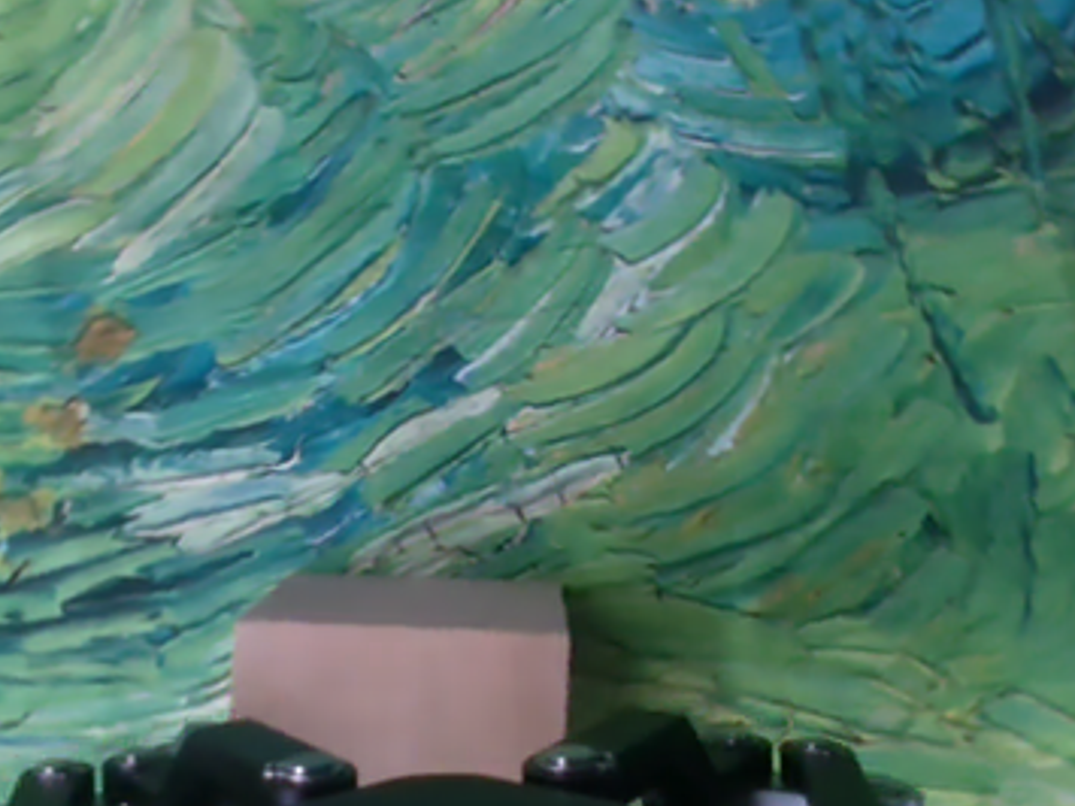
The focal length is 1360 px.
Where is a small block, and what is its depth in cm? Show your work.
Pixel: (404, 677)
Endpoints: (234, 680), (567, 680)
Apparent size = 567 - 234 = 333 px
True size ≈ 5.7 cm
Distance = focal length * true size / apparent size = 1360 * 5.7 / 333 = 23.3 cm
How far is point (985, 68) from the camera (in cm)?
28.3
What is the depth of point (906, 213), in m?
0.284
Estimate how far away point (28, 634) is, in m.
0.294
